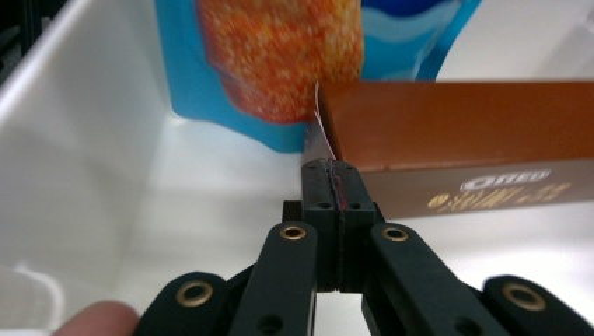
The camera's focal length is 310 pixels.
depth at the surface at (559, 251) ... 163 mm
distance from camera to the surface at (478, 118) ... 115 mm
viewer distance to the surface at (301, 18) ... 112 mm
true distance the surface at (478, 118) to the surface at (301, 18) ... 76 mm
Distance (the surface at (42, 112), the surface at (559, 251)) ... 237 mm
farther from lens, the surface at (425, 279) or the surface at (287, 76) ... The surface at (287, 76)
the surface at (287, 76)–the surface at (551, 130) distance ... 105 mm
